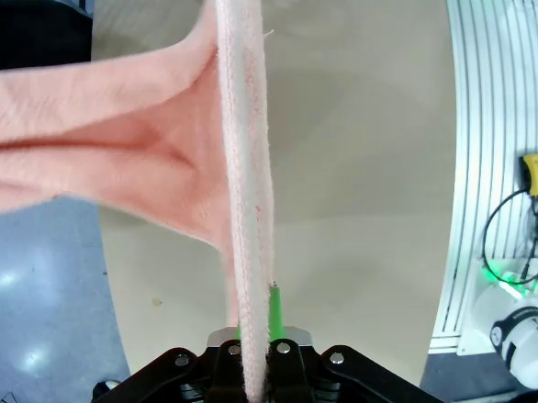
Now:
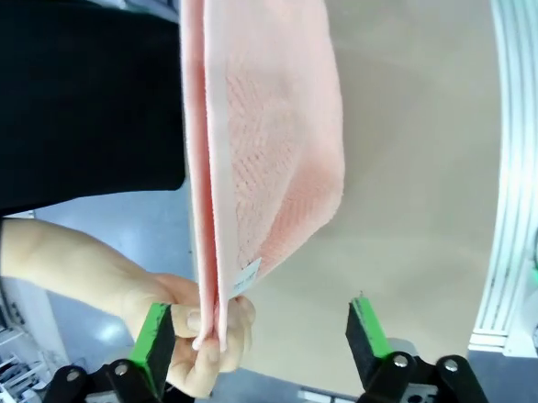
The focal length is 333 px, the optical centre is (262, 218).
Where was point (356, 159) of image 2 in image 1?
[294, 167]
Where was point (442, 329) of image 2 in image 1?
[398, 342]
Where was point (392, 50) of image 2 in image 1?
[335, 43]
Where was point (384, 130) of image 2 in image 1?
[326, 134]
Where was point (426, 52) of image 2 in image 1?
[373, 47]
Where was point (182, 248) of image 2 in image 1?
[96, 270]
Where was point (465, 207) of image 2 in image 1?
[417, 213]
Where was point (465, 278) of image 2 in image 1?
[420, 288]
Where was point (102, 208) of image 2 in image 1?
[11, 232]
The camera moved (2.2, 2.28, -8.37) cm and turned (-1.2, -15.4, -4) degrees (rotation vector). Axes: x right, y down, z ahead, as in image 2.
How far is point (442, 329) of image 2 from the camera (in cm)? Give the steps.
In image 1: (398, 342)
Lens distortion: too large to triangulate
Estimated depth ~ 52.7 cm
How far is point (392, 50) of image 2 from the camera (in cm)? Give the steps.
In image 1: (335, 43)
Lens distortion: too large to triangulate
Estimated depth ~ 46.2 cm
